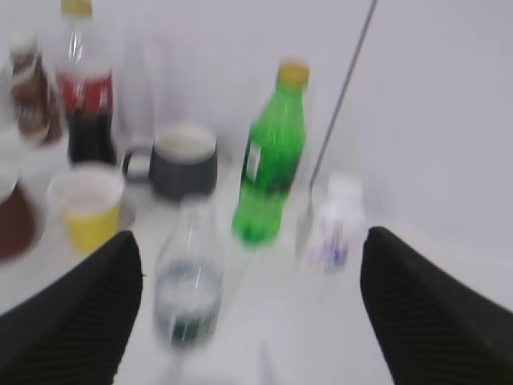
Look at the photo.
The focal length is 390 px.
Guess the length of the bright green soda bottle. No need to be exact. Reply in plain English. The span of the bright green soda bottle along its longest direction is 8 inches.
Is the bright green soda bottle more than 1 inch in width? Answer yes or no. Yes.
What's the distance from my viewpoint to the dark grey mug? No need to be exact. Reply in plain English. The dark grey mug appears at a camera distance of 18 inches.
If I'm looking through this camera, how far away is the bright green soda bottle? No need to be exact. Reply in plain English. Relative to the camera, the bright green soda bottle sits at a depth of 15 inches.
